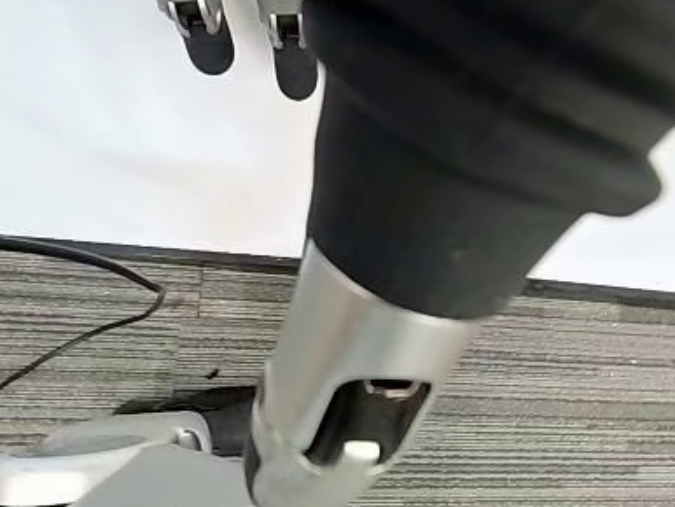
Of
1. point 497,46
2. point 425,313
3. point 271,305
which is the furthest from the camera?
point 271,305

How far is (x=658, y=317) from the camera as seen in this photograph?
0.706 m

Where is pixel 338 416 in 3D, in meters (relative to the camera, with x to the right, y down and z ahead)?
(0.000, 0.026, 0.091)

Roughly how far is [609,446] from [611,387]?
2.70 inches

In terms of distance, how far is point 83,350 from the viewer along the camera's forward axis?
1.836 feet

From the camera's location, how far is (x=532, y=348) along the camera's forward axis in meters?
0.664

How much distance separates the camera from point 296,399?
0.298 ft

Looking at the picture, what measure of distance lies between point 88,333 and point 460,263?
56.6 cm

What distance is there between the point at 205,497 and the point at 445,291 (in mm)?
133

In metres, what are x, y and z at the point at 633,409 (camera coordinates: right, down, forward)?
(0.358, 0.188, 0.681)

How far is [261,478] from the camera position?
0.102 m

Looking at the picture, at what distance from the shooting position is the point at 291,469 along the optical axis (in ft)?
0.324

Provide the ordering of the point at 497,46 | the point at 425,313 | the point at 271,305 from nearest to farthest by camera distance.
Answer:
the point at 497,46 → the point at 425,313 → the point at 271,305

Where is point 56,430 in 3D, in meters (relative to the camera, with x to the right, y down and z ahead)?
(-0.255, 0.160, 0.504)

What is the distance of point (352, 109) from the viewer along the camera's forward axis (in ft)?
0.212

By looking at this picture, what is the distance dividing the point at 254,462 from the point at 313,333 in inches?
1.35

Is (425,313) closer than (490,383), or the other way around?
(425,313)

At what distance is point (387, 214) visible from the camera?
70mm

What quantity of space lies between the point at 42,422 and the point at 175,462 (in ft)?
1.322

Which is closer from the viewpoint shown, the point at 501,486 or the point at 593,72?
the point at 593,72

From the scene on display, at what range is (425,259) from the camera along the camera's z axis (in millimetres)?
72

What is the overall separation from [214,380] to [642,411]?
20.23 inches

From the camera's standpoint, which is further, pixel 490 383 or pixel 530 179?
pixel 490 383
